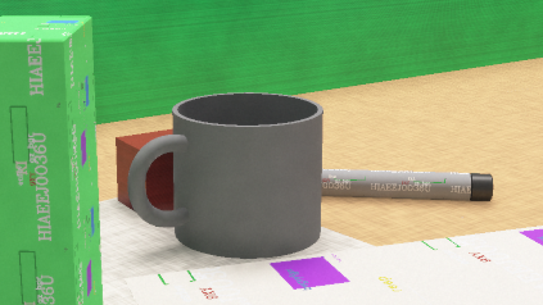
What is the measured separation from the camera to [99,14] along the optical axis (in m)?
0.821

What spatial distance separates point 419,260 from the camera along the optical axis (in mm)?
544

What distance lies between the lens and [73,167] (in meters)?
0.347

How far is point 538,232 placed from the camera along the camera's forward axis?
591 millimetres

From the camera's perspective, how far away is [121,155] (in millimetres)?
623

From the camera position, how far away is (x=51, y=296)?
0.352 meters

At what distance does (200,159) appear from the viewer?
0.535m
